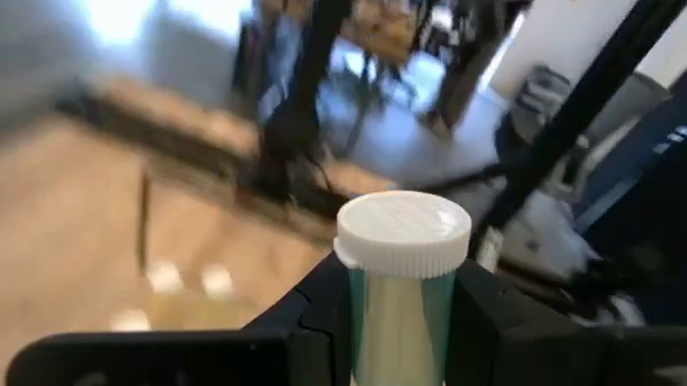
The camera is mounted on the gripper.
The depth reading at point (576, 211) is 8.9 feet.
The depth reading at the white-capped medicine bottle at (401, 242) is 0.2 feet.
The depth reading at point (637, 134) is 8.1 feet.
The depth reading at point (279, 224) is 2.0 feet.
